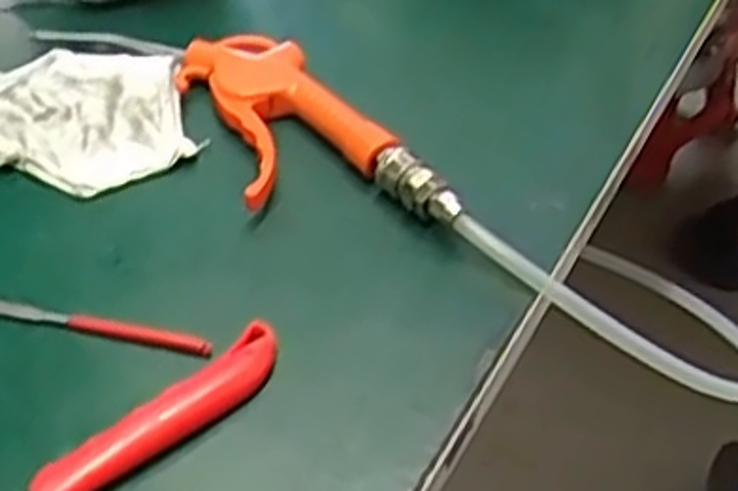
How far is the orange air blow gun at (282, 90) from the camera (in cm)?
54.0
